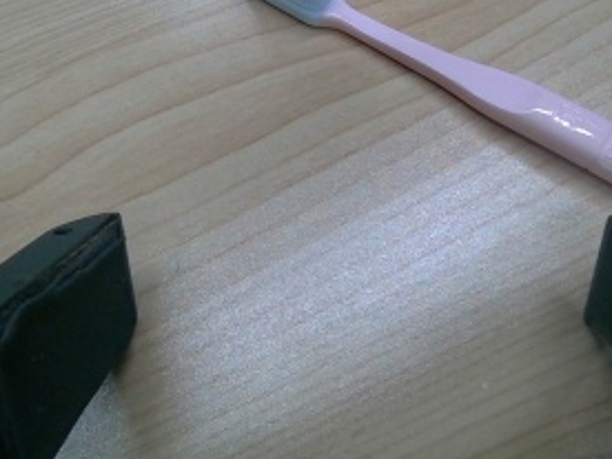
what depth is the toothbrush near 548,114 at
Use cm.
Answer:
About 11 centimeters.
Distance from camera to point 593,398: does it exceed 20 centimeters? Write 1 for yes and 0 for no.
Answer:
0
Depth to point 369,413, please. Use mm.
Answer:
I'd estimate 91 millimeters.
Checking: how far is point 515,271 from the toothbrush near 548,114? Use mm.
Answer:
My estimate is 40 millimeters.
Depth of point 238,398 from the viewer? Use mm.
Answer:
Its depth is about 93 millimeters.
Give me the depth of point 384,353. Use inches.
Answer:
That's 4 inches.
